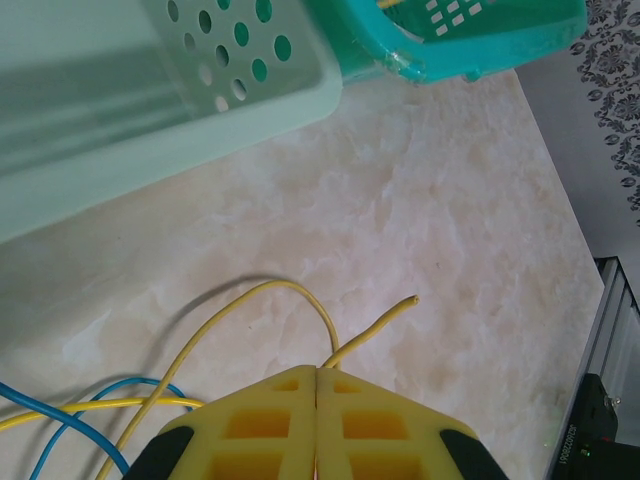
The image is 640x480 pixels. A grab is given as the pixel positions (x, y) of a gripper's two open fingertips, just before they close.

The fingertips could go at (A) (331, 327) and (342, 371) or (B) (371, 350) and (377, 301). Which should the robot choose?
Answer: A

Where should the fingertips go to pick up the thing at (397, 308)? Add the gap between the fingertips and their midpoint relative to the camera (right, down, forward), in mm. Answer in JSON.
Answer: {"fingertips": [[366, 302], [382, 348]], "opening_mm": 30, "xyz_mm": [36, 49, 235]}

